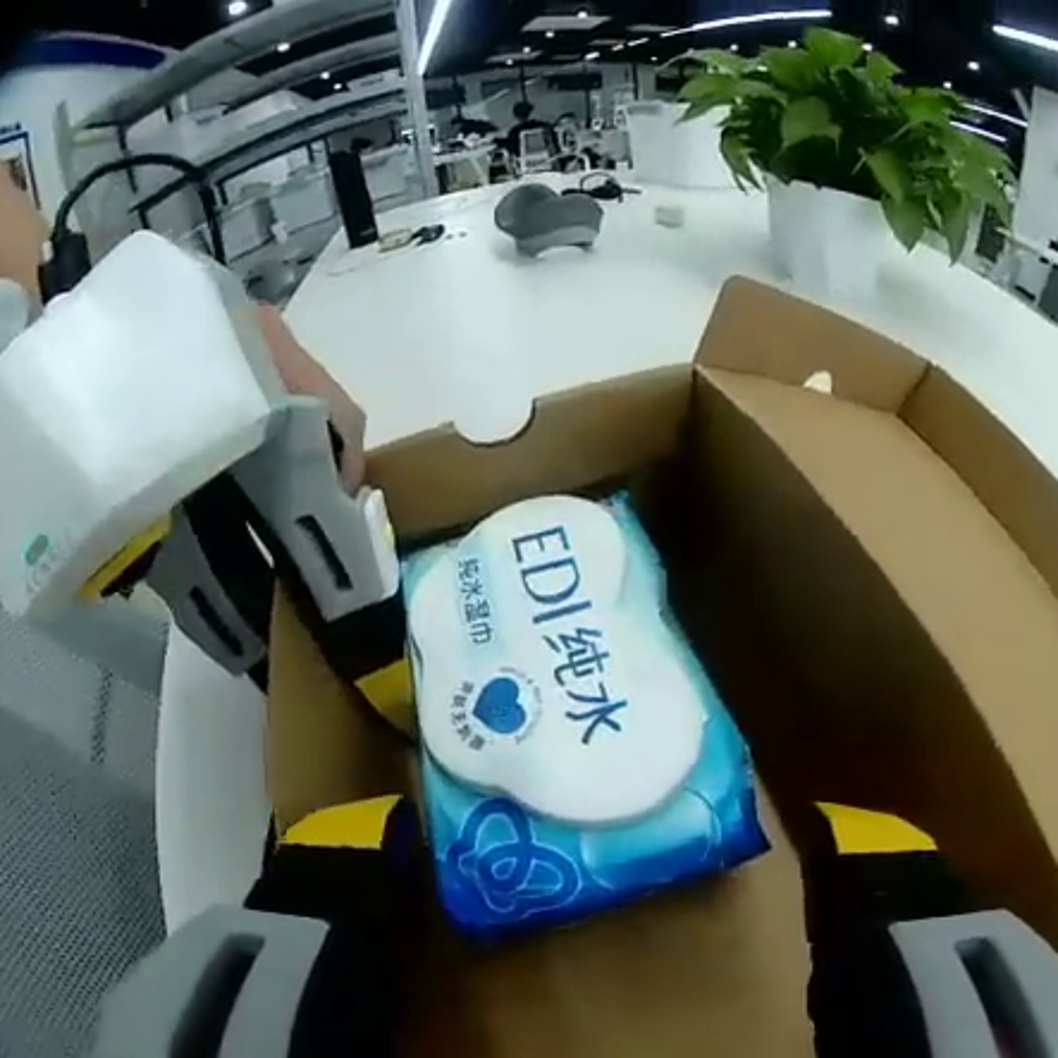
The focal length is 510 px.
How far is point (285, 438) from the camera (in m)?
0.106
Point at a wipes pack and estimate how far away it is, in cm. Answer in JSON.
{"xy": [588, 786], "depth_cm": 11.2}
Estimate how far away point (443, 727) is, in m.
0.123
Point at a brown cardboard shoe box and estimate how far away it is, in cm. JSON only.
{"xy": [918, 626], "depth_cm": 10.2}
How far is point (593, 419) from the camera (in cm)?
17.0
